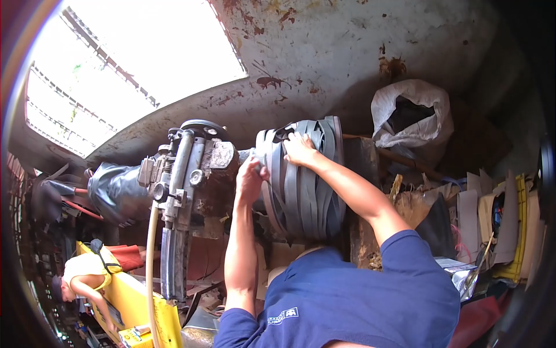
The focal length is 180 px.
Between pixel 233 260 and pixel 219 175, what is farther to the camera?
pixel 219 175

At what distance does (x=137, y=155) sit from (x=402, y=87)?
83.19 inches

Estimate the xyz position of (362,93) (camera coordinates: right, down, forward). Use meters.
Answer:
(0.464, -0.488, 0.861)

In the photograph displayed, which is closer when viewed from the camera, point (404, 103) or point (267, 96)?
point (404, 103)

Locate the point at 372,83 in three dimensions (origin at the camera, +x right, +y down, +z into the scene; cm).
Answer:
(48.9, -50.8, 76.2)

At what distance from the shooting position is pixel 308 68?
69.2cm

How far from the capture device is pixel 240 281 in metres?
0.34

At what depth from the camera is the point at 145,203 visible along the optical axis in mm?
959

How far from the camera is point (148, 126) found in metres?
1.03

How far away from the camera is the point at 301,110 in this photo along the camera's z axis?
1.03 metres

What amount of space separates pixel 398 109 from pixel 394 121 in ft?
0.22

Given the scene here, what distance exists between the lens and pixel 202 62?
0.77m

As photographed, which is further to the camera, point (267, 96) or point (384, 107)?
point (267, 96)

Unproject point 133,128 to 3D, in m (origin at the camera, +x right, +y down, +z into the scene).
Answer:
(-1.137, -0.386, 0.986)

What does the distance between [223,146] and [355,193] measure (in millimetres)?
455

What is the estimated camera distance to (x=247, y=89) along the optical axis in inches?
31.85

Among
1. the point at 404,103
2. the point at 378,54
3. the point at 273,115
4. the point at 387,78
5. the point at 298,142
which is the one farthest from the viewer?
the point at 273,115

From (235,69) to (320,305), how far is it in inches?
37.46

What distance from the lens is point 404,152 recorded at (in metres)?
0.89

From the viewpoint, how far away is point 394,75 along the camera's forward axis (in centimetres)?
67.6

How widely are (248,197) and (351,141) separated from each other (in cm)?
46.1

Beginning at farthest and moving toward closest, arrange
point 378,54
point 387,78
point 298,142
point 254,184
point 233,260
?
point 387,78
point 378,54
point 298,142
point 254,184
point 233,260

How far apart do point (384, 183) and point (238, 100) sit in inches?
39.51
